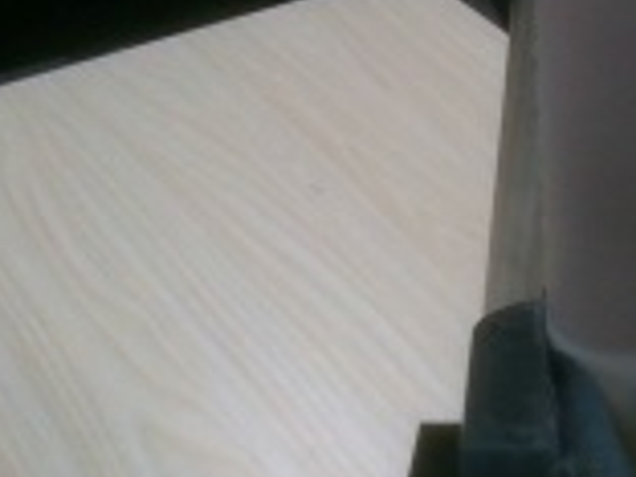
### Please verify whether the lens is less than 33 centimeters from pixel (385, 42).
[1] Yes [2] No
2

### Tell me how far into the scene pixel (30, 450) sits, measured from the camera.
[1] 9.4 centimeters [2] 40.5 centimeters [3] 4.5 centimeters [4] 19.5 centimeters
2

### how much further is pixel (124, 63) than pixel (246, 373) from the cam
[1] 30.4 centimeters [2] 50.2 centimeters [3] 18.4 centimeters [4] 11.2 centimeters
3

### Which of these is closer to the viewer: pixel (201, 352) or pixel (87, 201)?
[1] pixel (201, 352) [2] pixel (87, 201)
1

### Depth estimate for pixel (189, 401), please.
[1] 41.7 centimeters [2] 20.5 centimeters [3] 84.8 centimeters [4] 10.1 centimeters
1

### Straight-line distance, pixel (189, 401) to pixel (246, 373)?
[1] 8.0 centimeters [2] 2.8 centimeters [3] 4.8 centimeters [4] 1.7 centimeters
2

